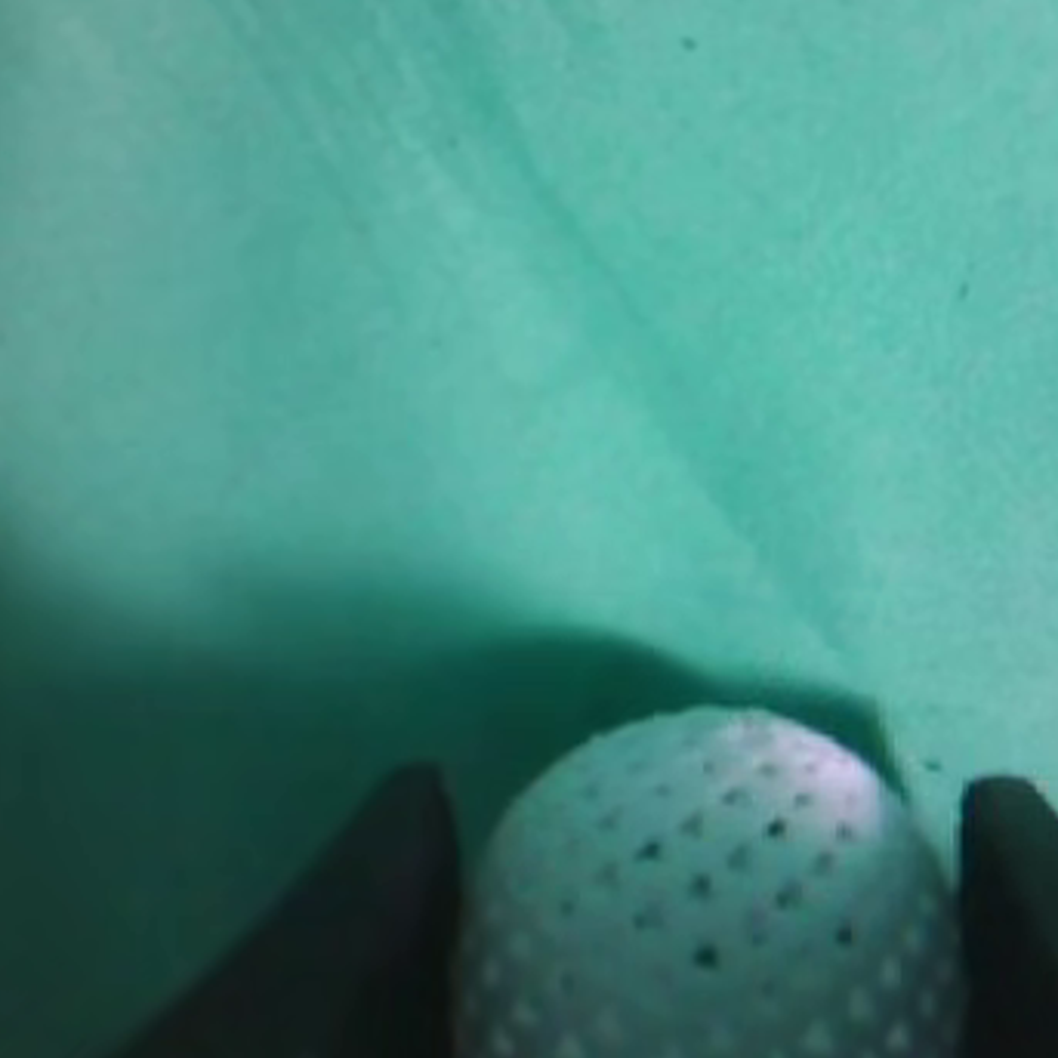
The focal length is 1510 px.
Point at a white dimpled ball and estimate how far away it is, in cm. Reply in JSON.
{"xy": [714, 973], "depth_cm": 10.0}
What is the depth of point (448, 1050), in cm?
10.6
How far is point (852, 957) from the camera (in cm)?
10.2
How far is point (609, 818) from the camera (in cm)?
10.8
